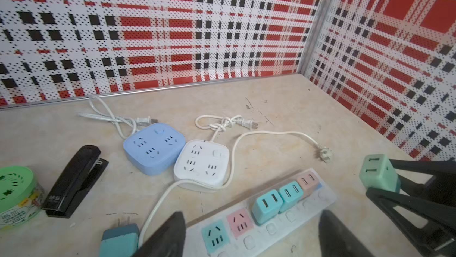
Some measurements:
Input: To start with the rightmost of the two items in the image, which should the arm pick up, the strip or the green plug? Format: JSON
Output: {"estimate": "the green plug"}
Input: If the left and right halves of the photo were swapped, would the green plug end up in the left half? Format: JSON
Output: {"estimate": "yes"}
